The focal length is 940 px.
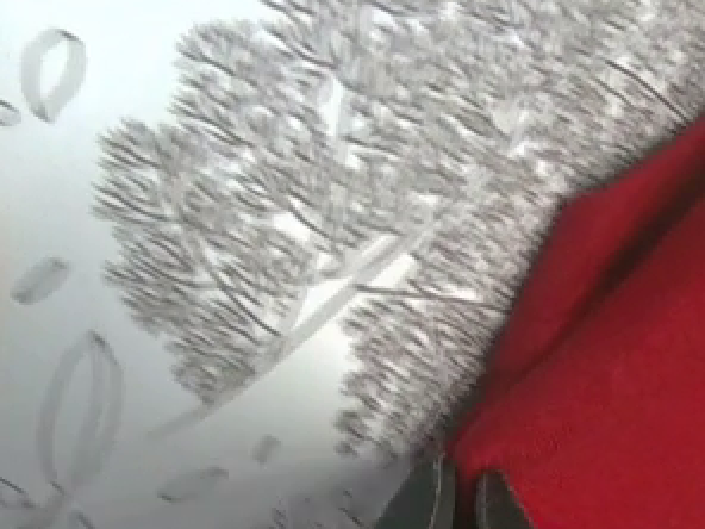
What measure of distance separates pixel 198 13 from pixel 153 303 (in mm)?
33

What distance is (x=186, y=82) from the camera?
0.106m

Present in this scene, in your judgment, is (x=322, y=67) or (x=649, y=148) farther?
(x=649, y=148)

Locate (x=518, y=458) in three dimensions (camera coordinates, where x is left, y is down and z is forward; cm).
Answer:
(-2.7, 3.1, 14.8)

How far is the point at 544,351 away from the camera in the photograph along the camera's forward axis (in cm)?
15.2

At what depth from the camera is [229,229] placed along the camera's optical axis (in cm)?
11.6

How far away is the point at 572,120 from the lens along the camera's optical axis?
0.465 ft

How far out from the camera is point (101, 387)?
0.114 meters

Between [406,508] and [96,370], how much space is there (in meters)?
0.042

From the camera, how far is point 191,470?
0.415ft

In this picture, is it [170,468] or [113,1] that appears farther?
[170,468]

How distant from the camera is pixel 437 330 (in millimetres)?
143

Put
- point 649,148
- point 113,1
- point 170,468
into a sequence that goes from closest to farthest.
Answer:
point 113,1
point 170,468
point 649,148

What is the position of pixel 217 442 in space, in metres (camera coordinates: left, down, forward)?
(0.018, 0.024, 0.127)

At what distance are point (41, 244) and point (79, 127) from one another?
0.013m

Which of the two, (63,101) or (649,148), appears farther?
(649,148)

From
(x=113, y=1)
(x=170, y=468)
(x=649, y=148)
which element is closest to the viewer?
(x=113, y=1)

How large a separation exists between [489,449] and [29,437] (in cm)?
6.7

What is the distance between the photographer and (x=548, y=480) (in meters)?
0.154

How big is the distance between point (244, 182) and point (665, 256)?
78 millimetres

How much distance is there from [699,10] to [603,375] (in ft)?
0.198

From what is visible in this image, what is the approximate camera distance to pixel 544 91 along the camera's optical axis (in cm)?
13.6

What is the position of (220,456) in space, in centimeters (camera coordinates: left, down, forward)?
(1.8, 2.6, 12.8)
